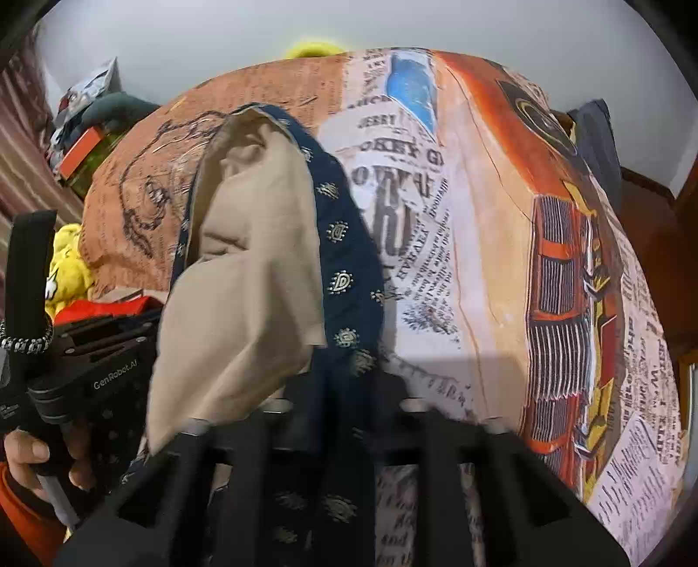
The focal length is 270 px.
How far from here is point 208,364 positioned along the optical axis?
0.103 m

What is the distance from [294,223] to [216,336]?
0.064m

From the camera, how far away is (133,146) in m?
0.271

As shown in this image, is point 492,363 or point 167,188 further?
point 167,188

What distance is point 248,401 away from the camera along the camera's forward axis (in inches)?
3.97

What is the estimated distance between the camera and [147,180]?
26.6 cm

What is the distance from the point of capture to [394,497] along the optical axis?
89 mm

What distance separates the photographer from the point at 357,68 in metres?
0.268

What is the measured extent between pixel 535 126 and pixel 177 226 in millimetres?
458

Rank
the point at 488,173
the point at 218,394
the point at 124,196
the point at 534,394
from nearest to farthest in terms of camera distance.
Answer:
the point at 218,394 < the point at 534,394 < the point at 488,173 < the point at 124,196

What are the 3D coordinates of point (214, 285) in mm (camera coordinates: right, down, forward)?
(-61, -2, 119)

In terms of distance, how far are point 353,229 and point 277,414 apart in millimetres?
90

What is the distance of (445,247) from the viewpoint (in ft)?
0.551

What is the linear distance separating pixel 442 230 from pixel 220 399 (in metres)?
0.162

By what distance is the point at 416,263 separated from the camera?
0.163 m

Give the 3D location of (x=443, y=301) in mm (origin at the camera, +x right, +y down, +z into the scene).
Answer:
(61, 7, 153)

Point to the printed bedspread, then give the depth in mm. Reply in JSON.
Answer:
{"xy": [436, 244], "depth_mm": 168}

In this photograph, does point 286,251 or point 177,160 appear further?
point 177,160
